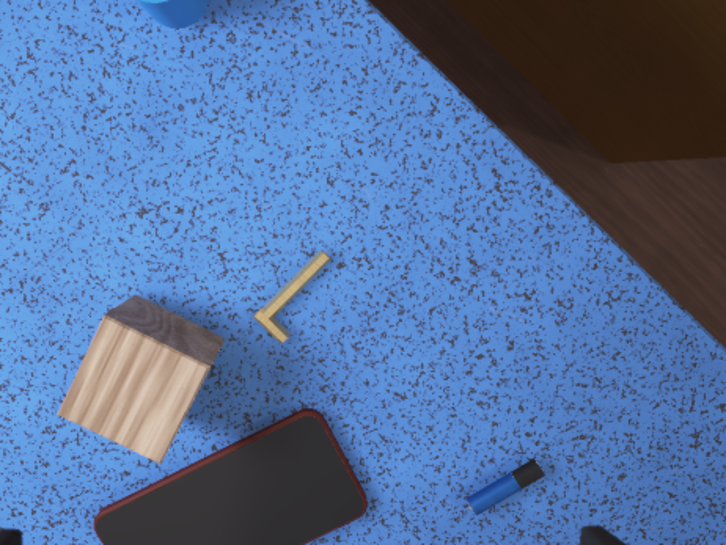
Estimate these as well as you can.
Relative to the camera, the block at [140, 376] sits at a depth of 0.279 metres.
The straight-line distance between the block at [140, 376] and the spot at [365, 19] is 0.207 metres.
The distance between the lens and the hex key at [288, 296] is 0.327 metres.
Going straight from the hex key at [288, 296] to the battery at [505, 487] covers 0.159 metres.
